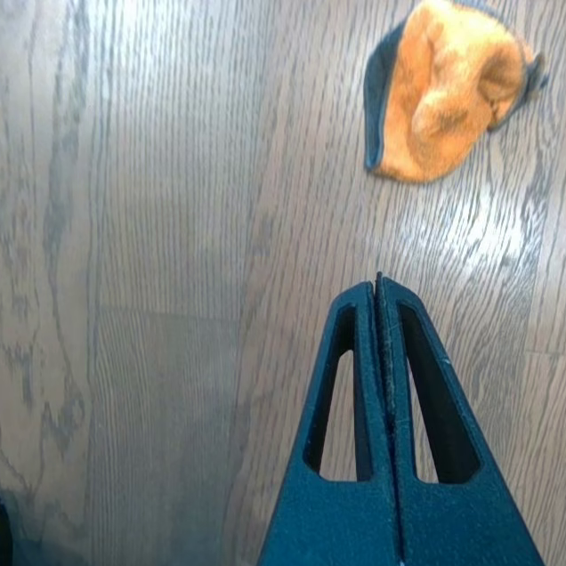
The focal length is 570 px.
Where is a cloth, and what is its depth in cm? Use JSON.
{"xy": [455, 72], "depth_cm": 42.7}
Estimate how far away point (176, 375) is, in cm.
52.0
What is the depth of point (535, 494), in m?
0.54
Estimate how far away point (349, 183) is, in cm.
49.6
